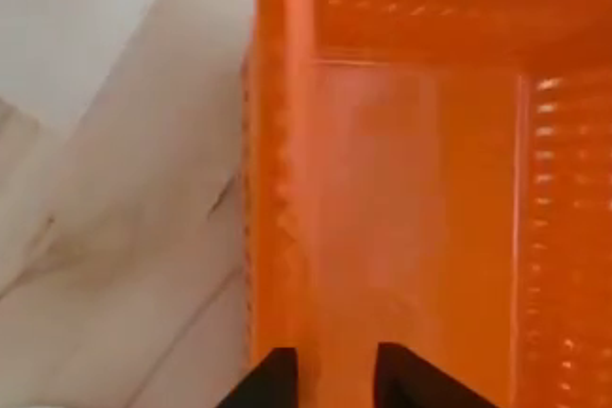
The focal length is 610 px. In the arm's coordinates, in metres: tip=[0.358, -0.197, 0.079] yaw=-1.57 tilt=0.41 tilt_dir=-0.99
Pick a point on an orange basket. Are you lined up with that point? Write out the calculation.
Orange basket: pixel (492, 65)
Going straight down, the gripper lands at: (210, 289)
Gap right in the image ≈ 0.077 m
Gap up in the image ≈ 0.067 m
Image right, in the arm's axes = (cos(yaw), sin(yaw)) = (cos(-1.57), sin(-1.57)) = (0.001, -1.000)
Image up, in the arm's axes = (-sin(yaw), cos(yaw)) = (1.000, 0.001)
Move = gap right × image right + gap up × image up = 0.077 × (0.001, -1.000) + 0.067 × (1.000, 0.001) = (0.067, -0.077) m
Goal = tip + move = (0.358, -0.197) + (0.067, -0.077) = (0.425, -0.274) m
Distance to move = √(0.067² + (-0.077)²) = 0.102 m
Lined up (within 0.02 m)? 0.102 ≥ 0.02, so no
